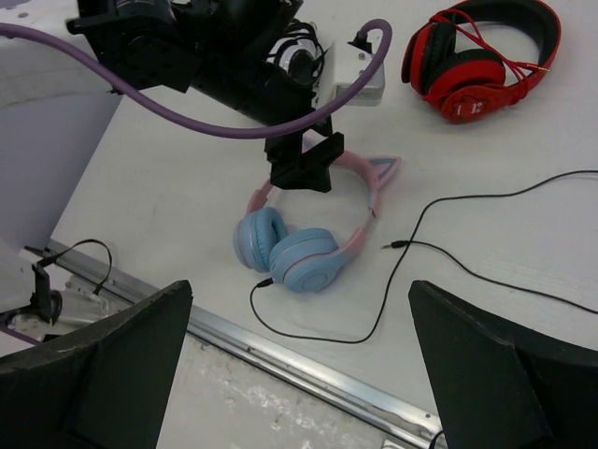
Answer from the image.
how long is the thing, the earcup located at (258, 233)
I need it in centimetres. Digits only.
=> 8.1
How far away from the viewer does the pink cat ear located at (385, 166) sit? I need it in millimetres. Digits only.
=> 467
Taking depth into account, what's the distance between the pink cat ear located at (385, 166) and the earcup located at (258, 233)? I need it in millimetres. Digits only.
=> 181
